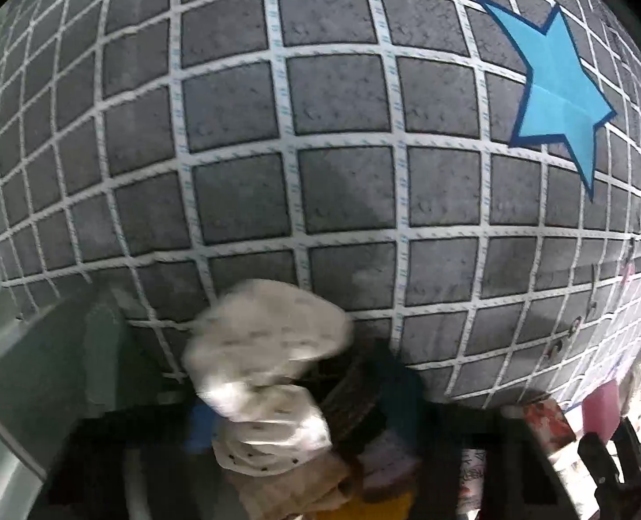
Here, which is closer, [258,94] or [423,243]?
[258,94]

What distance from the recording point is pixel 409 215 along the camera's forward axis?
0.117 meters

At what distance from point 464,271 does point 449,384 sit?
8.9 centimetres

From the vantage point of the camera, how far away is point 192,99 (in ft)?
0.309

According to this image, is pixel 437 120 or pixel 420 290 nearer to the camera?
pixel 437 120

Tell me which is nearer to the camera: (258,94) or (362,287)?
(258,94)

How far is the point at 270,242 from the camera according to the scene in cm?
12.0

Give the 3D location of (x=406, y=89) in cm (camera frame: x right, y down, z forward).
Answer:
(3.8, -7.4, 9.6)

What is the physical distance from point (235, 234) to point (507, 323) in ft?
0.563

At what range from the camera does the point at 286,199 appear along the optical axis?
11.3 cm

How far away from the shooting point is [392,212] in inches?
4.59

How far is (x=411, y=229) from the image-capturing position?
0.393 feet

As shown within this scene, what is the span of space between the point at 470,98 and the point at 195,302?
0.563ft

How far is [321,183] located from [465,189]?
6.9cm

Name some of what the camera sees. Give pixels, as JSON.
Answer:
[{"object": "grey-green box", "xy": [67, 372]}, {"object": "beige cloth", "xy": [292, 499]}, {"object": "dark brown scrunchie", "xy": [354, 398]}, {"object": "white dotted scrunchie", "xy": [266, 372]}]

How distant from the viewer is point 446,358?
151 mm

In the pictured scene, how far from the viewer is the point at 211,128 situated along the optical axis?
0.328 feet

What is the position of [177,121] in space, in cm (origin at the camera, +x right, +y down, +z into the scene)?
(-6.2, -6.3, 9.7)
